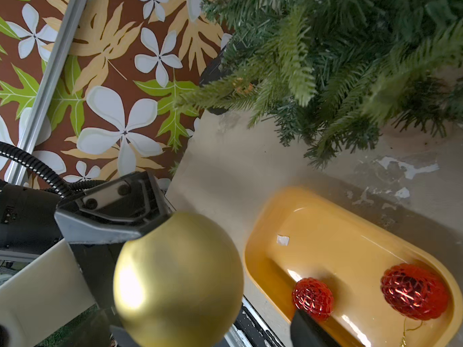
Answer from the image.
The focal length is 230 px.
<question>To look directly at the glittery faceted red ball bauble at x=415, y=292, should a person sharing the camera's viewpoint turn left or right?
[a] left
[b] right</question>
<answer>b</answer>
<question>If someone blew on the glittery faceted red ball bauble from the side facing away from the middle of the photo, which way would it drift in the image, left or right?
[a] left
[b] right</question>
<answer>a</answer>
